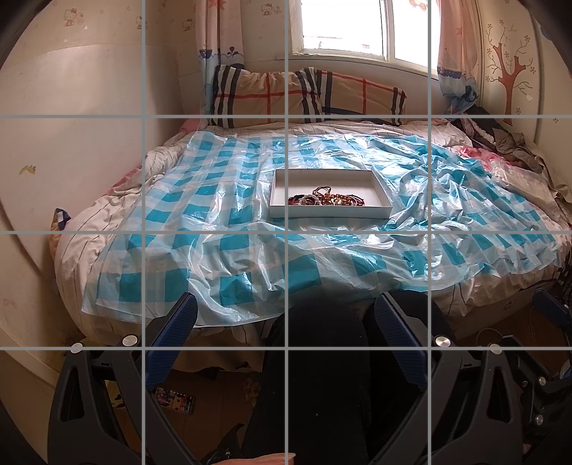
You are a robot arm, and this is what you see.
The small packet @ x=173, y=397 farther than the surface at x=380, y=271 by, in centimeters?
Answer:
approximately 20.6 centimeters
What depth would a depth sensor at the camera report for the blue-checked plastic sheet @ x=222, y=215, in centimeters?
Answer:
approximately 51.4 centimeters
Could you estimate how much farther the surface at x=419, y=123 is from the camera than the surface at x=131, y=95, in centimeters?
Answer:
approximately 42.7 centimeters
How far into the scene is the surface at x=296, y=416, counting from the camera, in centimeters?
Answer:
approximately 16.7 centimeters
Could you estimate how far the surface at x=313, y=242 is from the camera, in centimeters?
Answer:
approximately 38.2 centimeters
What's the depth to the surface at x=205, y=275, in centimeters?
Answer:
approximately 36.1 centimeters
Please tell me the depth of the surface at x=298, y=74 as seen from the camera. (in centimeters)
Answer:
approximately 104.8 centimeters
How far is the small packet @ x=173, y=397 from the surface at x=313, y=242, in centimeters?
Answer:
approximately 69.6 centimeters
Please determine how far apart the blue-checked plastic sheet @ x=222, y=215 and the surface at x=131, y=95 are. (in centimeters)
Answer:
approximately 86.1 centimeters
